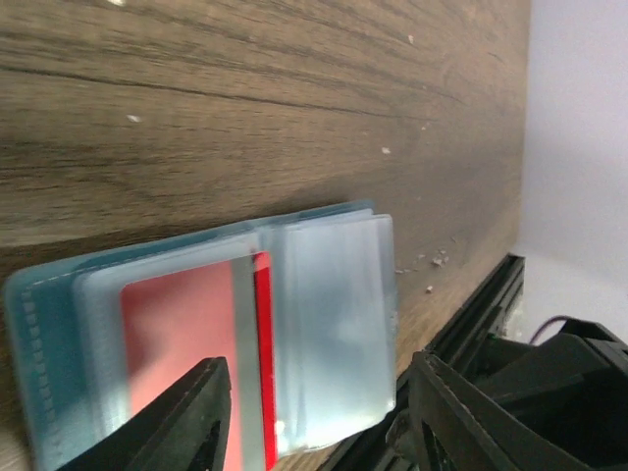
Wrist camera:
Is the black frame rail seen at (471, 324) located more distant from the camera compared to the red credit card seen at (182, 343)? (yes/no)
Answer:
yes
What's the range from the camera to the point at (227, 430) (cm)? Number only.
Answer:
8.6
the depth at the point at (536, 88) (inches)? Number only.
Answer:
24.0
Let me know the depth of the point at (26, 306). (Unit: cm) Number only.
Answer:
8.6
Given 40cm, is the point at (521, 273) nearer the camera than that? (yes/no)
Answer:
no
